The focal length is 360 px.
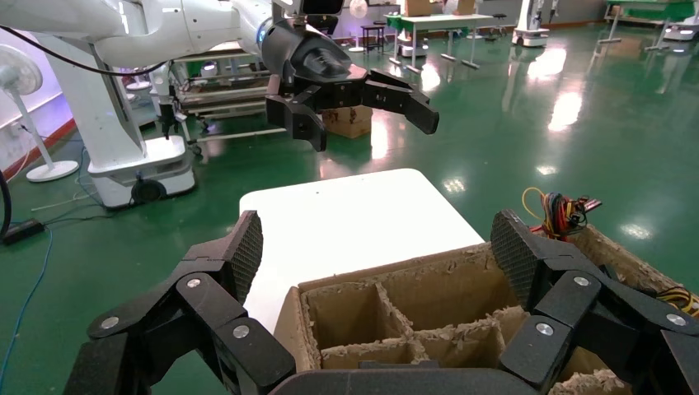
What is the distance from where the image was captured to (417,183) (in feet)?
3.71

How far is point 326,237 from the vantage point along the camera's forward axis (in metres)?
0.93

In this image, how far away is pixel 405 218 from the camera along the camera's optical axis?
3.245 ft

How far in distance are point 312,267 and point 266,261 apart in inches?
4.48

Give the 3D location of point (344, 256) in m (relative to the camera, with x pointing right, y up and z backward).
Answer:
(-0.018, -0.133, -0.871)

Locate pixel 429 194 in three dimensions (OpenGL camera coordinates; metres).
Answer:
(0.235, 0.020, -1.083)

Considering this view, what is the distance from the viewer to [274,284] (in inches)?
31.42

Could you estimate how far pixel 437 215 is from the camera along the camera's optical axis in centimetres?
100.0

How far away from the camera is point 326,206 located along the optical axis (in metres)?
1.05

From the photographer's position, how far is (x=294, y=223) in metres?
0.98

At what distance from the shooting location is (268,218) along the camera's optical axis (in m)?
1.00

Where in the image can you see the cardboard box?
(387, 276)

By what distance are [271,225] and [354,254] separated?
25.2 centimetres

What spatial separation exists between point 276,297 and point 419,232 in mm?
398
